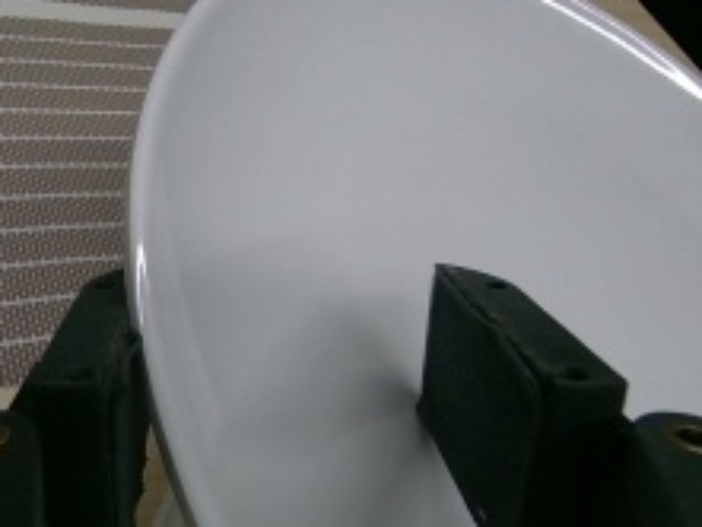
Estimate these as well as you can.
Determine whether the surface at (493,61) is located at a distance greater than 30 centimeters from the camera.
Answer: nope
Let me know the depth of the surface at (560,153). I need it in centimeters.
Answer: Its depth is about 20.0 centimeters.
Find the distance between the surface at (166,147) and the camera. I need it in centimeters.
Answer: 11.5 centimeters, roughly.
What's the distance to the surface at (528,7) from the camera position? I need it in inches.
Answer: The camera is 8.0 inches from the surface at (528,7).
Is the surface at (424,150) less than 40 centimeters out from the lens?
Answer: yep
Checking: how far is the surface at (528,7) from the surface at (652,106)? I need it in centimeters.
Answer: Approximately 4.7 centimeters.
